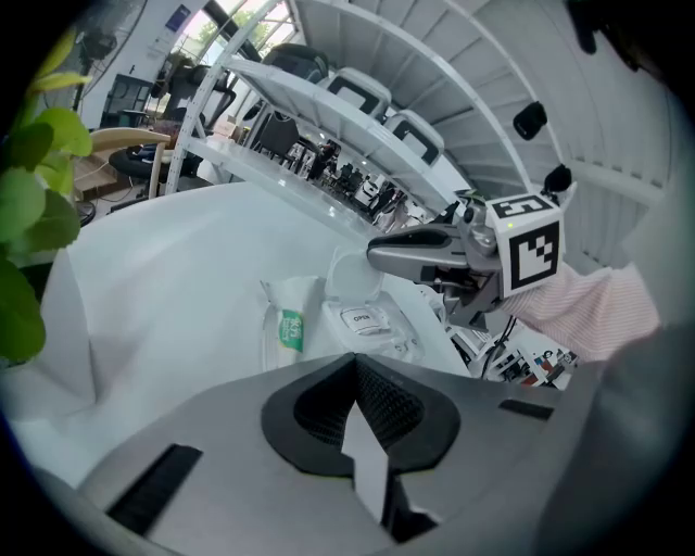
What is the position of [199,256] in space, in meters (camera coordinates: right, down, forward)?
(-0.165, -0.021, 0.140)

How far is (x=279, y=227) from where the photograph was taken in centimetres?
30.2

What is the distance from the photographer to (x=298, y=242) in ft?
0.988

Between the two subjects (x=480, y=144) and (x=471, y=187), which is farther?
(x=471, y=187)

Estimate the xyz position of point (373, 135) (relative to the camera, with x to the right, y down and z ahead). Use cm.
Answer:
(7.6, -48.7, 45.9)

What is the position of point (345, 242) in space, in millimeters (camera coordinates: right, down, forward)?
(-14, -96, 465)

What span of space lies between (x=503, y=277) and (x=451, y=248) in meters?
0.057

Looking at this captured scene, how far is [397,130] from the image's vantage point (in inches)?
21.98

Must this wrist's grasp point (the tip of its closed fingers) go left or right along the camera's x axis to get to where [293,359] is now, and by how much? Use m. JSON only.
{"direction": "left", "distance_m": 0.047}

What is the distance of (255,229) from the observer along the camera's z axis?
24.7 centimetres

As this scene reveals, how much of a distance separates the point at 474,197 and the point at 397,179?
0.504 meters

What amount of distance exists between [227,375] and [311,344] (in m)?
0.067

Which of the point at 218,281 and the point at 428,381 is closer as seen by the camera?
the point at 428,381

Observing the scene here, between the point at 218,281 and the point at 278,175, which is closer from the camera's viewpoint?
the point at 218,281

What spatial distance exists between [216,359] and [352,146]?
1221 millimetres

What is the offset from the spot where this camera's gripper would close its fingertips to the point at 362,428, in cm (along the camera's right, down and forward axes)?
(0.2, 7.9, 0.1)

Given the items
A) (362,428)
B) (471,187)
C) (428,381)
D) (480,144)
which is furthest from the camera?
(471,187)

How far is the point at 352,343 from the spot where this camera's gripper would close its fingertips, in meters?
0.026

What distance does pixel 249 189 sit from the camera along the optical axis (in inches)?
13.99

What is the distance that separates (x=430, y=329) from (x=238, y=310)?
38.6 cm

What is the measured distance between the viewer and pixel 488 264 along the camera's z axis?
0.120 meters

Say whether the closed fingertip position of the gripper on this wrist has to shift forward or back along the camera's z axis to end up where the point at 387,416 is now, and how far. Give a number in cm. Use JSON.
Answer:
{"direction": "back", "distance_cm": 4.2}

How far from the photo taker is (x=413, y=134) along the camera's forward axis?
0.566 metres

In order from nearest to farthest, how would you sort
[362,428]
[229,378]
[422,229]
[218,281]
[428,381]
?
[428,381] → [229,378] → [362,428] → [218,281] → [422,229]

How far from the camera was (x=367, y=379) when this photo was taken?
8.7cm

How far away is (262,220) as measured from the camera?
0.916ft

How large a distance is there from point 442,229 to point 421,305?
1.047 feet
